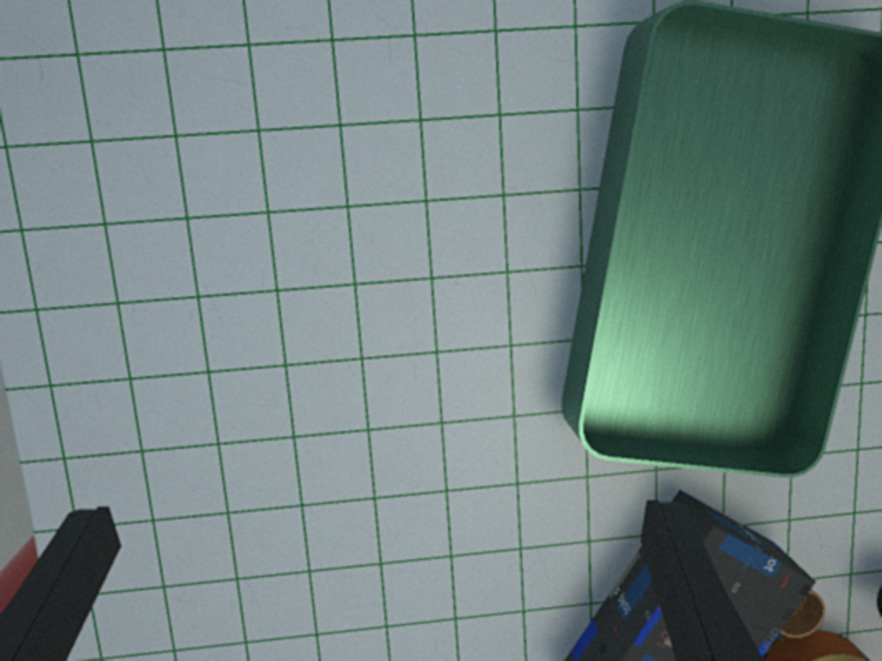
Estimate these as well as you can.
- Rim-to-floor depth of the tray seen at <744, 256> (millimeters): 39
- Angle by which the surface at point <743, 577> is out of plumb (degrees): 90
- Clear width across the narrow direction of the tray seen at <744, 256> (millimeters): 142
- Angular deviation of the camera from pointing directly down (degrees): 13
